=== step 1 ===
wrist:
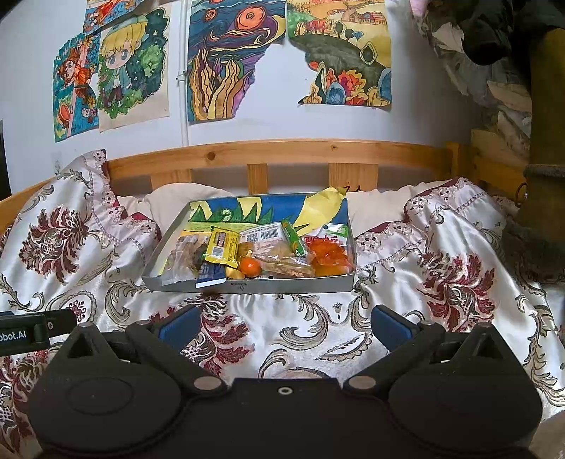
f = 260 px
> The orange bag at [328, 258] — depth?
~37.7 centimeters
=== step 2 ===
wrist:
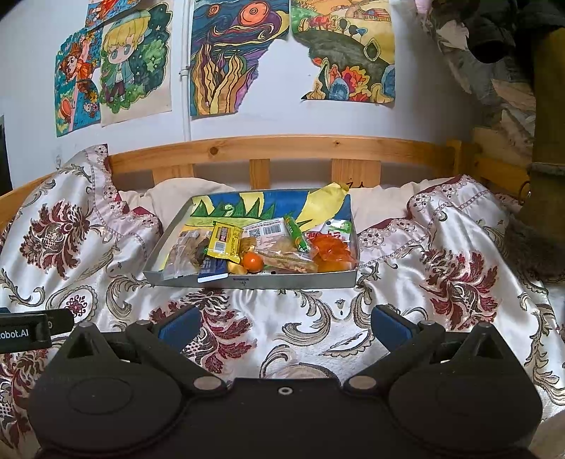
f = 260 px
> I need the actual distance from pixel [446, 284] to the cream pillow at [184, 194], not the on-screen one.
~56.4 centimeters
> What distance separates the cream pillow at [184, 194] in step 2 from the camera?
~58.9 centimeters
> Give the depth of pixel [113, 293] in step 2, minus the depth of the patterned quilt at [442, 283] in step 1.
4.8 centimeters
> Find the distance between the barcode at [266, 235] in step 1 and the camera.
~49.7 centimeters
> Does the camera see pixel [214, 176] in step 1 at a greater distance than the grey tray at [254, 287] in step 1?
Yes
